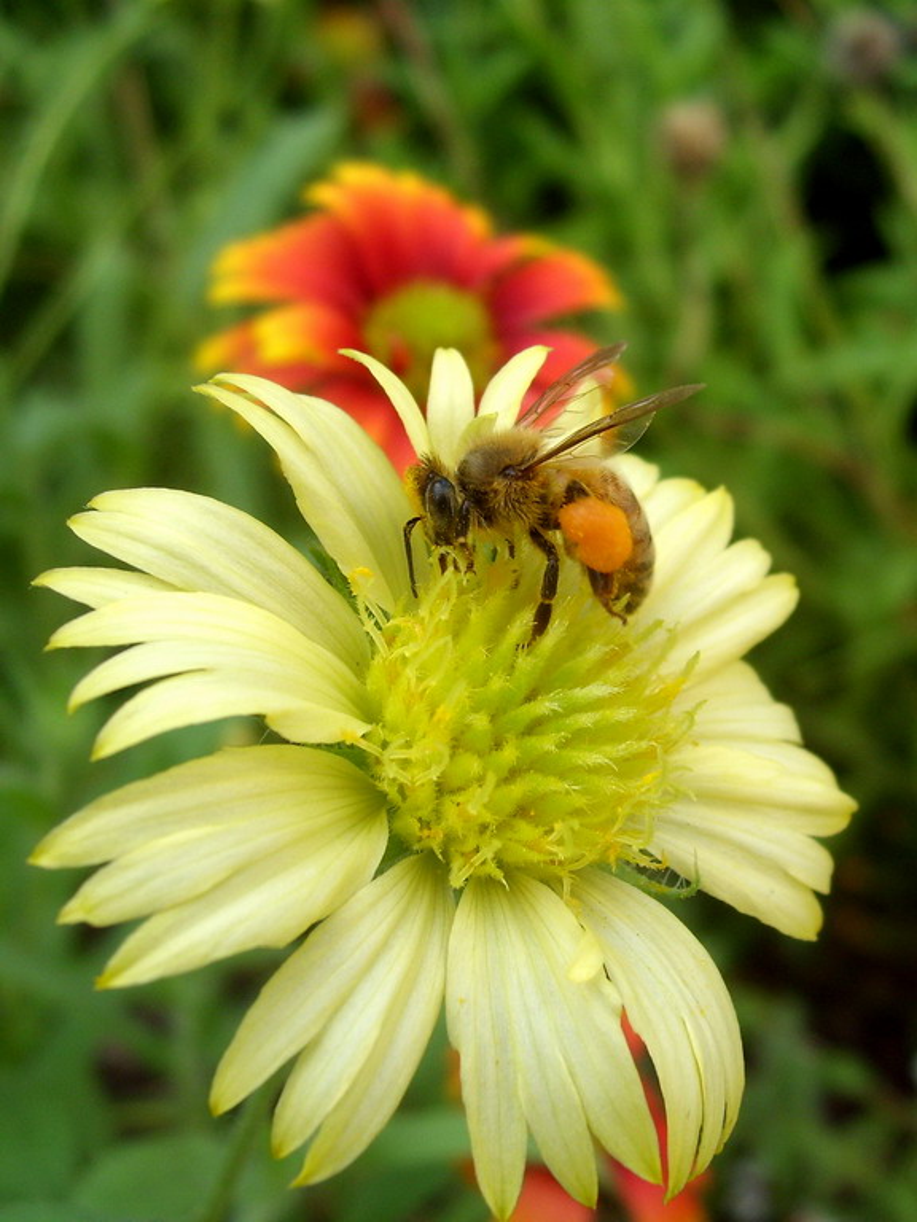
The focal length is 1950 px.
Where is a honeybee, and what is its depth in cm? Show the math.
Position in the image: (548, 497)
Opposite edges: (417, 503), (631, 490)
Apparent size = sqrt((631 - 417)^2 + (503 - 490)^2) = 214 px
True size ≈ 1.4 cm
Distance from the camera = focal length * true size / apparent size = 1950 * 1.4 / 214 = 12.8 cm
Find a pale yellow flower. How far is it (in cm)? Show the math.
Position in the image: (443, 796)
Opposite edges: (131, 490), (742, 1082)
Apparent size = sqrt((742 - 131)^2 + (1082 - 490)^2) = 851 px
True size ≈ 5.0 cm
Distance from the camera = focal length * true size / apparent size = 1950 * 5.0 / 851 = 11.5 cm
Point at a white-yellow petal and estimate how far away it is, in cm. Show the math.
Position in the image: (210, 801)
Opposite edges: (32, 855), (363, 772)
Apparent size = sqrt((363 - 32)^2 + (855 - 772)^2) = 341 px
True size ≈ 1.8 cm
Distance from the camera = focal length * true size / apparent size = 1950 * 1.8 / 341 = 10.3 cm
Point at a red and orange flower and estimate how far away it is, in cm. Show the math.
Position in the image: (395, 293)
Opposite edges: (214, 299), (615, 287)
Apparent size = sqrt((615 - 214)^2 + (299 - 287)^2) = 401 px
True size ≈ 3.8 cm
Distance from the camera = focal length * true size / apparent size = 1950 * 3.8 / 401 = 18.5 cm
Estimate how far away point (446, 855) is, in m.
0.119
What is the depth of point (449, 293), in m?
0.188
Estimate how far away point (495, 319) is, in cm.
18.9
